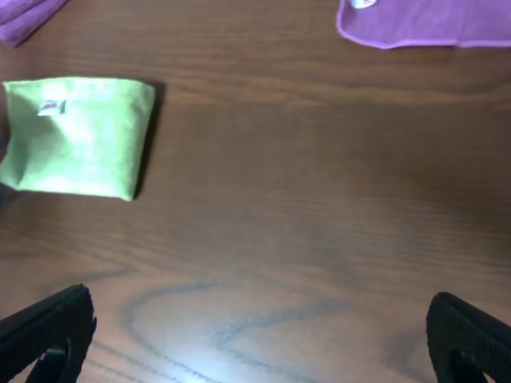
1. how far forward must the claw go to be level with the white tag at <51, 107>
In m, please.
0.285 m
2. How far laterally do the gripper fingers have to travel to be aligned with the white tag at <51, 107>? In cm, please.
21.5 cm to the left
